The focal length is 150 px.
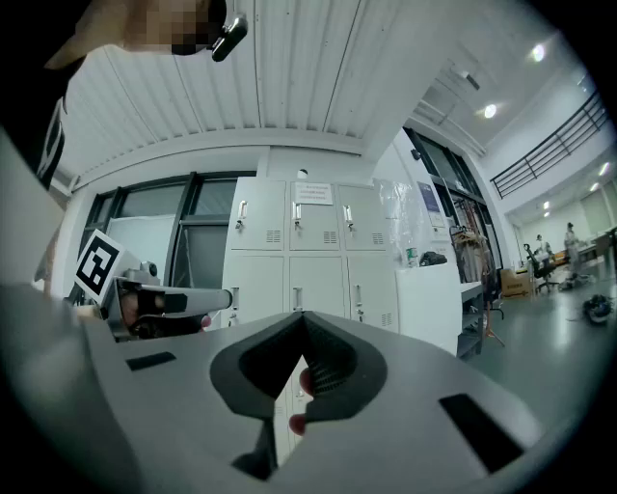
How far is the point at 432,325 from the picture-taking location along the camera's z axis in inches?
23.84

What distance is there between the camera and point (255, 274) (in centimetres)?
65.2

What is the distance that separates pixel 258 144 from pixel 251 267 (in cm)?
145.1

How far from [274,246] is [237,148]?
143.1cm

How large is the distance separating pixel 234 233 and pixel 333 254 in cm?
50.8

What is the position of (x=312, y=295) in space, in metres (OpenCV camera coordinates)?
(0.030, 0.248, 0.660)

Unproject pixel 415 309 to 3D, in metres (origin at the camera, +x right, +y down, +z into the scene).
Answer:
(0.611, 0.374, 0.668)

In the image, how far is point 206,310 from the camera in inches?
5.04

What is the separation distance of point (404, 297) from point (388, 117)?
1.561 meters

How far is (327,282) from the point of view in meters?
0.687

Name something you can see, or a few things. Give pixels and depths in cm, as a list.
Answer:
- lockers (300,256): 70.6 cm

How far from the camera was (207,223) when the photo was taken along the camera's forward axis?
139.4 centimetres

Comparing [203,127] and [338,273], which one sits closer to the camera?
[338,273]

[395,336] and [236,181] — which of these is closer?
[395,336]

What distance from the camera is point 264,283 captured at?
2.122ft

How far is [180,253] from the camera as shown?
130.2cm

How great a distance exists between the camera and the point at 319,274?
27.30 inches

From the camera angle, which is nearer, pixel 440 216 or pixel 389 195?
pixel 389 195
